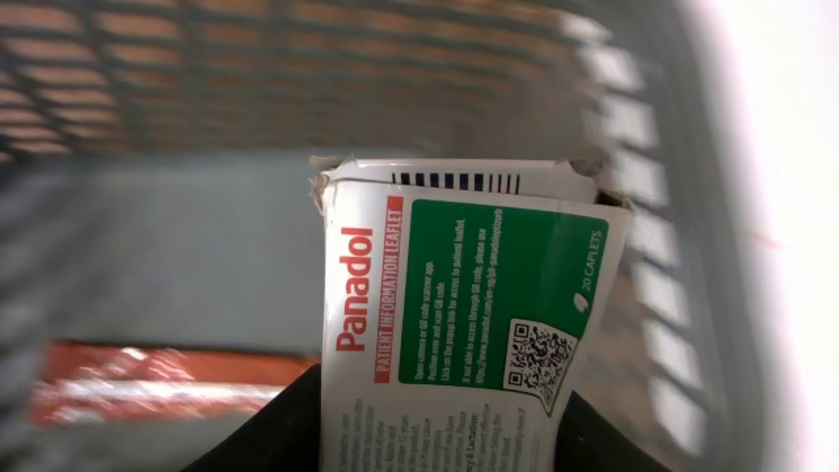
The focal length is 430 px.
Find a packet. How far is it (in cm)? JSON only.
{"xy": [469, 269], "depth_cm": 7.3}
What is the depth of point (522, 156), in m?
0.325
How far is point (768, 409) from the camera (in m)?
0.208
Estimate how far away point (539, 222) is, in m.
0.071
